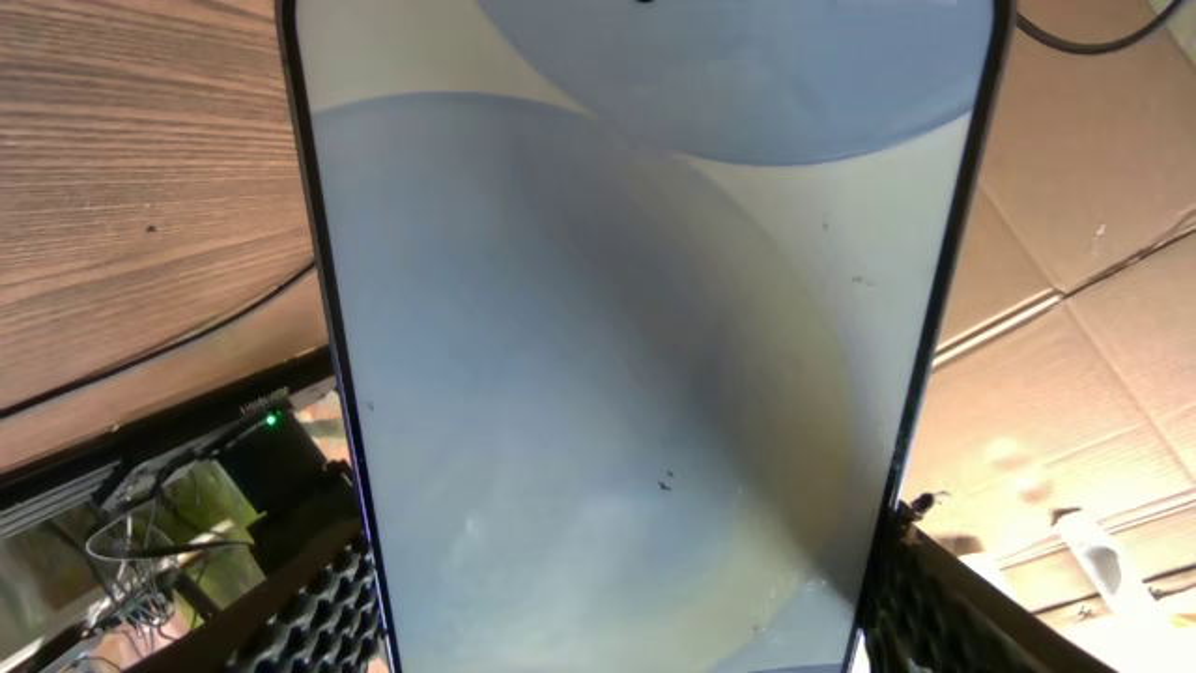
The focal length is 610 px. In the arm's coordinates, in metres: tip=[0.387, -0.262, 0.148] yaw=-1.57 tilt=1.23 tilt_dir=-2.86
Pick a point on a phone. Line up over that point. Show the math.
Phone: pixel (641, 187)
Where the gripper would land: (593, 552)
Error right in the image ≈ 0.036 m
Error up in the image ≈ 0.026 m
Image right, in the arm's axes = (cos(yaw), sin(yaw)) = (cos(-1.57), sin(-1.57)) = (0.001, -1.000)
Image up, in the arm's axes = (-sin(yaw), cos(yaw)) = (1.000, 0.001)
Move = error right · image right + error up · image up = 0.036 · (0.001, -1.000) + 0.026 · (1.000, 0.001) = (0.026, -0.036) m
Target = tip + move = (0.387, -0.262) + (0.026, -0.036) = (0.413, -0.298) m
Length of the move = √(0.026² + (-0.036)²) = 0.044 m
Lined up before the move (within 0.02 m)? 0.044 ≥ 0.02, so no
